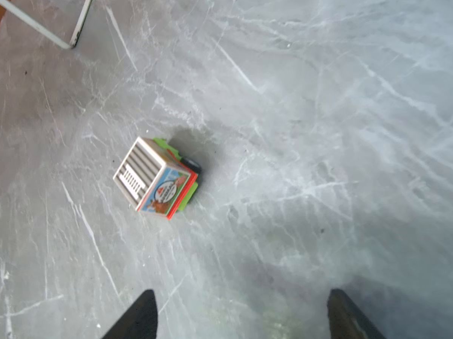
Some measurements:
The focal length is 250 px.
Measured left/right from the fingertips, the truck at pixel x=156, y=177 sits 3.9 cm to the left.
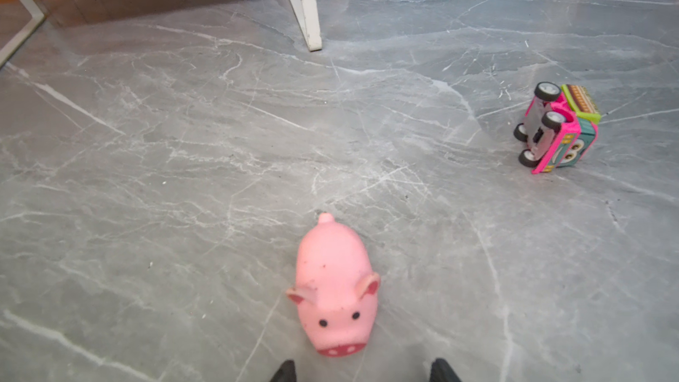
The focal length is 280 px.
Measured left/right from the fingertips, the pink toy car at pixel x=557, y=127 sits 10.0 cm to the right.
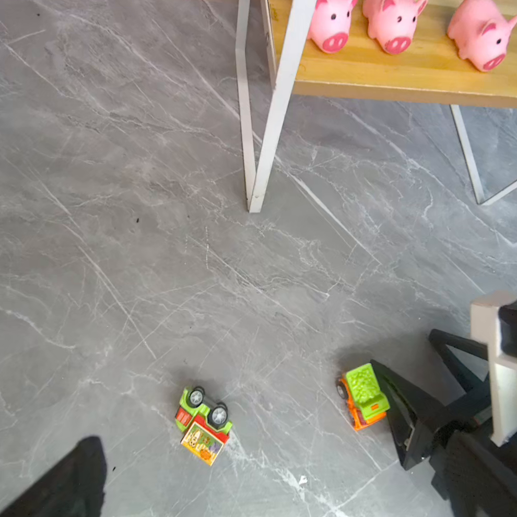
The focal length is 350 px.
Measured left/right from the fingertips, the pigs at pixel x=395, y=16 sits 7.7 cm to the right.
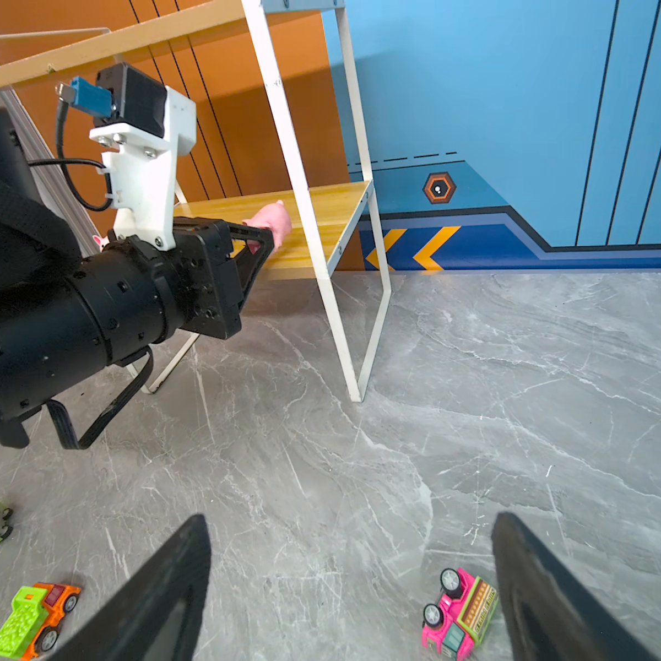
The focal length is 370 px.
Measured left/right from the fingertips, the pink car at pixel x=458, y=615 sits 6.9 cm to the right.
